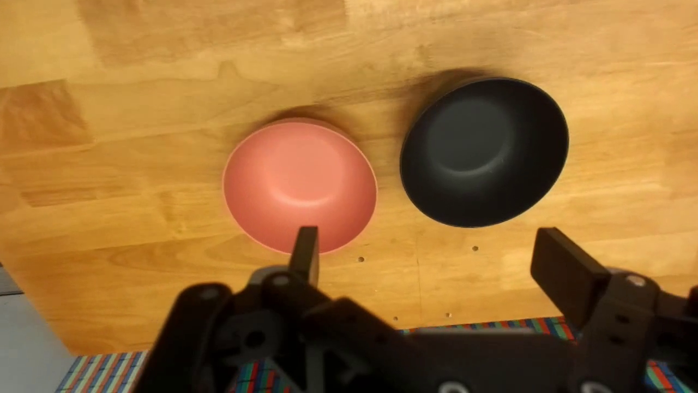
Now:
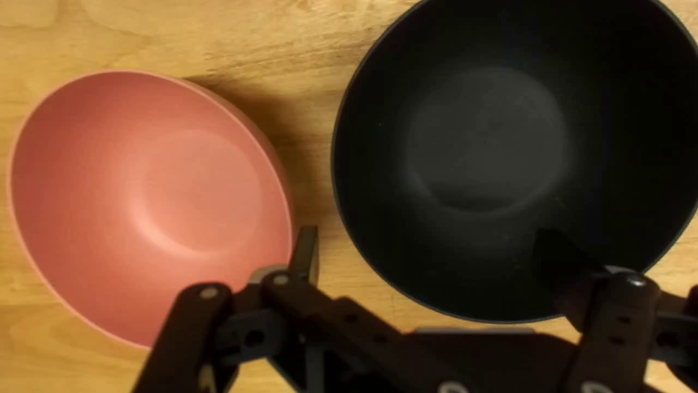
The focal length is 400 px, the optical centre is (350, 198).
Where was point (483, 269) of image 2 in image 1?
[466, 202]
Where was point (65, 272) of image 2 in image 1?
[244, 221]
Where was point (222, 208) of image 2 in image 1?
[319, 177]
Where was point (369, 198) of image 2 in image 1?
[411, 172]
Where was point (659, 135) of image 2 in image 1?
[548, 139]
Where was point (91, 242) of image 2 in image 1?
[249, 202]
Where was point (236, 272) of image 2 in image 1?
[330, 211]
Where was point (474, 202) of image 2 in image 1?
[461, 167]
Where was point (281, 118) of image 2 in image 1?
[355, 127]
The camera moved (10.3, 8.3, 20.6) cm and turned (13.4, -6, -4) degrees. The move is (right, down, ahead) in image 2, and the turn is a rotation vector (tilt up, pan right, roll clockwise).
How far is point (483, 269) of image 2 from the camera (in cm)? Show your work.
Same point in image 1: (466, 202)
Lens distortion: small
Corrected for the turn = (466, 202) rotated by (-13.4, 6, 4) degrees = (514, 310)
Shift in y = 310 - 269 = 41 px
Pixels from centre = 310 - 198 = 112 px
Depth = (focal length * move down - pixels from centre * move ahead) / shift = (400 * 8.3 - 112 * 20.6) / 41 = (3320 - 2307.2) / 41 = 1012.8 / 41 = 24.7 cm
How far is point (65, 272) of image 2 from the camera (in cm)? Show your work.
Same point in image 1: (244, 221)
Lens distortion: small
Corrected for the turn = (244, 221) rotated by (-13.4, 6, 4) degrees = (280, 310)
Shift in x = 280 - 65 = 215 px
Pixels from centre = 280 - 350 = -70 px
Depth = (focal length * move right - pixels from centre * move ahead) / shift = (400 * 10.3 - (-70) * 20.6) / 215 = (4120 - (-1442)) / 215 = 5562 / 215 = 25.9 cm
